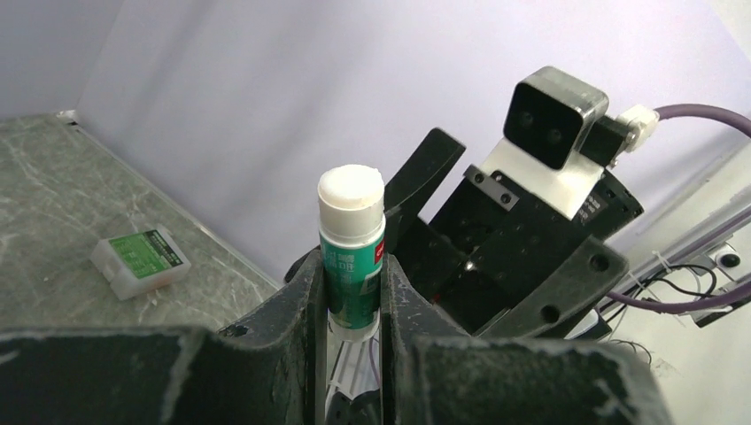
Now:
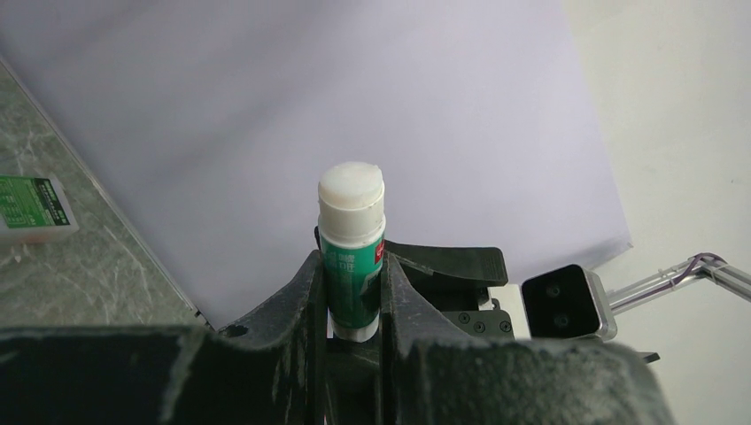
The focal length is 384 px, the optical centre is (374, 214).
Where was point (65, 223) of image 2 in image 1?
[179, 263]
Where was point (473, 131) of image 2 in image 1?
[532, 48]
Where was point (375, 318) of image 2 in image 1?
moved
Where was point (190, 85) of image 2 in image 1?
[241, 107]
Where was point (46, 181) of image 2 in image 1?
[154, 231]
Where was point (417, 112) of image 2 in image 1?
[463, 50]
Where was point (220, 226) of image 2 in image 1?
[309, 228]
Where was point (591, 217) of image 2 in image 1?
[712, 95]
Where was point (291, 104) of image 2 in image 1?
[335, 91]
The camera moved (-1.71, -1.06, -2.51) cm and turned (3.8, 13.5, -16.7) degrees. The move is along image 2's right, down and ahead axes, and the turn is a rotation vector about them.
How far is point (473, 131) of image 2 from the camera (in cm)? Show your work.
Same point in image 1: (532, 48)
Lens distortion: small
Corrected for the turn = (532, 48) rotated by (-3.8, -13.5, 16.7) degrees = (466, 123)
Shift in y = 123 - 131 = -8 px, too small to triangulate
Estimated depth ~ 71.3 cm
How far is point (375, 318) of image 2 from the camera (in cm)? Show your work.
Same point in image 1: it moved, so can't triangulate
Estimated depth ~ 13.7 cm
